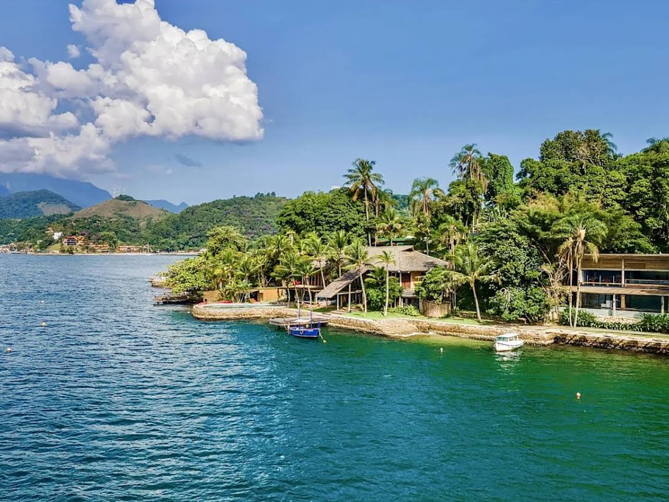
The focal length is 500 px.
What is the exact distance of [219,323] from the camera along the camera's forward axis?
58857 millimetres

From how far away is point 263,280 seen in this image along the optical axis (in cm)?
7413

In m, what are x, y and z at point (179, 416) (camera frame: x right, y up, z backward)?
(-8.51, -9.08, -27.30)

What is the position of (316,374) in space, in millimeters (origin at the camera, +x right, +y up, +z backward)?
(-1283, -8883, -36194)

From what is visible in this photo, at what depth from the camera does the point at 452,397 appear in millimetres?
30754

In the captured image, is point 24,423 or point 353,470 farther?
point 24,423

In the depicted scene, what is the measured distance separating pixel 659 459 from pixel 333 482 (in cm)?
1440

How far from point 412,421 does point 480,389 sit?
7.52 meters

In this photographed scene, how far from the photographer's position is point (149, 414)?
27542mm

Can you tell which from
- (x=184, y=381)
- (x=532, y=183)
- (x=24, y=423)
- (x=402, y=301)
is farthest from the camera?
(x=532, y=183)

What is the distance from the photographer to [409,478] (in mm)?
20738

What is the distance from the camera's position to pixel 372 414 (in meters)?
27.8

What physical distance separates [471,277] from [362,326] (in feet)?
39.9

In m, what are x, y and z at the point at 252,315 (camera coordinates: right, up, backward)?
(-10.26, -8.07, -62.09)

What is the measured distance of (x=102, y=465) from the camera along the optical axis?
837 inches

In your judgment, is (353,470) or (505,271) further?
(505,271)

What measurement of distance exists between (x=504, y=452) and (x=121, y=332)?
42.0 m

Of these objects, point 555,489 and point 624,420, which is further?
point 624,420

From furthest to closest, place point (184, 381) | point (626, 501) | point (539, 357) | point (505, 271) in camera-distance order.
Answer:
point (505, 271) > point (539, 357) > point (184, 381) > point (626, 501)

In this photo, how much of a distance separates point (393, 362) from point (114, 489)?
2402 centimetres

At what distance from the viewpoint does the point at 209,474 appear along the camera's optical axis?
2074 cm

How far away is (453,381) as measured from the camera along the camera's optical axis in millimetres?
34223

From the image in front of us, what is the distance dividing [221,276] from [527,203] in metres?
43.3
